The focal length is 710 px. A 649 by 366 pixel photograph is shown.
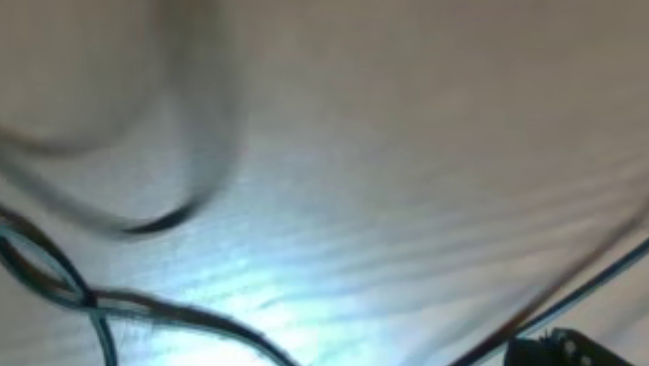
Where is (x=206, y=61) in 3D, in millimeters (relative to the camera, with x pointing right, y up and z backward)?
(-46, 47, -265)

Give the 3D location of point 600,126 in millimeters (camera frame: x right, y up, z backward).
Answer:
(112, 24, -299)

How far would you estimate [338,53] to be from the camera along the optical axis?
27.4 centimetres

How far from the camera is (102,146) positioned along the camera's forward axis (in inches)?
10.41

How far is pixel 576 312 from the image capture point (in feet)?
1.029

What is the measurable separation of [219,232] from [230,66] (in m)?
0.066

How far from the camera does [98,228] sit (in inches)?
10.65

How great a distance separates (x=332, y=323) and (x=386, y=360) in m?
0.028

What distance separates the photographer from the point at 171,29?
261 millimetres

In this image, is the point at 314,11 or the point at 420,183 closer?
the point at 314,11

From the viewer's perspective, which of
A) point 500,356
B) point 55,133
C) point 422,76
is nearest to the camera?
point 55,133

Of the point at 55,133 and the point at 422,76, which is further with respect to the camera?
the point at 422,76

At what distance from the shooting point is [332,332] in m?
0.296

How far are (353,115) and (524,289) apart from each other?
0.341 feet

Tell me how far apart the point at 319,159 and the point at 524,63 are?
9.1 centimetres

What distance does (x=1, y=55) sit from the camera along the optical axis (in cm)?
25.1

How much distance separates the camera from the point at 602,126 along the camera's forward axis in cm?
29.9

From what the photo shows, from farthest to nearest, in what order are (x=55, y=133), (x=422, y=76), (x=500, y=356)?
(x=500, y=356) → (x=422, y=76) → (x=55, y=133)

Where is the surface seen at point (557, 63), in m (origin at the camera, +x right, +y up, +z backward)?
(0.093, 0.049, -0.291)

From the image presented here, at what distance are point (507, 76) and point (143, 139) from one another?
147 mm

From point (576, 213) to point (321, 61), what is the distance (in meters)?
0.125

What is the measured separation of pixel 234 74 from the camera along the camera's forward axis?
26.8cm

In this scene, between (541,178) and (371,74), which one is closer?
(371,74)
